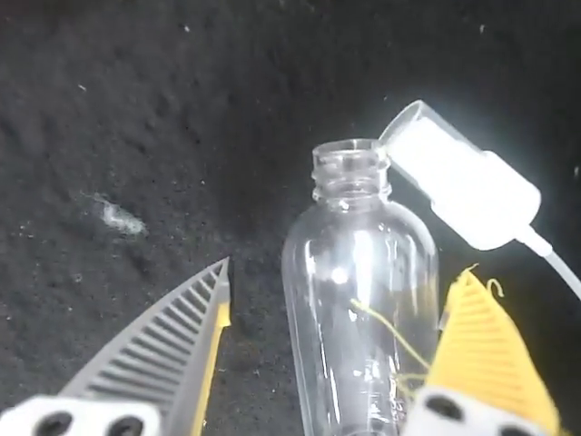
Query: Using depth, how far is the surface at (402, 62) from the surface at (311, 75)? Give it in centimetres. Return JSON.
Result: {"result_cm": 2.6}
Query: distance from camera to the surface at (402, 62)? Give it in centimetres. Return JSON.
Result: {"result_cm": 12.0}
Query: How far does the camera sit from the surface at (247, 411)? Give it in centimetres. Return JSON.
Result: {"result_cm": 16.4}
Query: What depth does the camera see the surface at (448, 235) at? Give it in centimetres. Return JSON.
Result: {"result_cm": 13.7}
